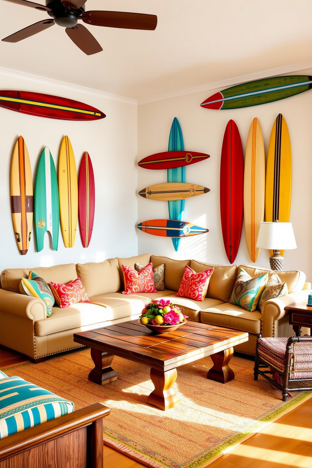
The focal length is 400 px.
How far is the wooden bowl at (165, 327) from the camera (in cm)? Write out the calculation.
Edge pixels: (138, 320), (186, 322)
Actual span: about 38.1 cm
Span in pixels = sqrt((186 - 138)^2 + (322 - 320)^2) = 48 px
Distance from the camera = focal length * actual span / span in pixels = 400 * 38.1 / 48 = 317.5 cm
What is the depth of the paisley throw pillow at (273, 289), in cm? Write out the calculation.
Edge pixels: (258, 305), (287, 286)
Actual span: about 32.8 cm
Span in pixels = sqrt((287 - 258)^2 + (305 - 286)^2) = 35 px
Distance from the camera = focal length * actual span / span in pixels = 400 * 32.8 / 35 = 374.9 cm
